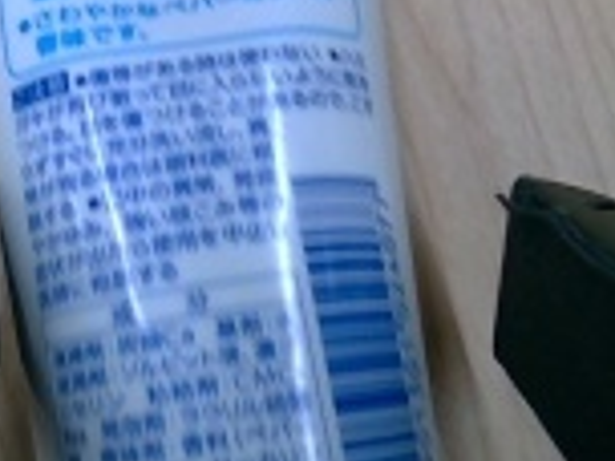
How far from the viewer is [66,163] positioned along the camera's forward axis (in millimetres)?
88

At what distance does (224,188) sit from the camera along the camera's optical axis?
0.087 metres

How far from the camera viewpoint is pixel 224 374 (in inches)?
3.29

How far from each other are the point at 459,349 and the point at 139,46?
6.0cm

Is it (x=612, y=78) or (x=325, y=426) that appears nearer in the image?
(x=325, y=426)

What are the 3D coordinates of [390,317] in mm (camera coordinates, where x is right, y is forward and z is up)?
(8, 91, -9)

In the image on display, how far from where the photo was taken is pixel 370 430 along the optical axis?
8.6cm

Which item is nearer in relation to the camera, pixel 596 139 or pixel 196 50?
pixel 196 50

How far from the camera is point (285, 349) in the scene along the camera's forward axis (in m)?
0.085

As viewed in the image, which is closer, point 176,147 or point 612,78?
point 176,147

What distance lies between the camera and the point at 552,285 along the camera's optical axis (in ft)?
0.286

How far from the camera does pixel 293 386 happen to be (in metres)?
0.084

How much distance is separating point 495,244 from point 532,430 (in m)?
0.025

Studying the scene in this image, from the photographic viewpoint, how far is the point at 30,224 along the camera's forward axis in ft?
0.282

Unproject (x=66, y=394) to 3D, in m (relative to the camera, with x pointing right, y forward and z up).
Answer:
(-0.024, 0.086, -0.016)

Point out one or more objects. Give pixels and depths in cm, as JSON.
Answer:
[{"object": "white tube", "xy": [192, 99], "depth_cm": 8.9}]

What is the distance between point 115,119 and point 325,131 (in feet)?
0.071
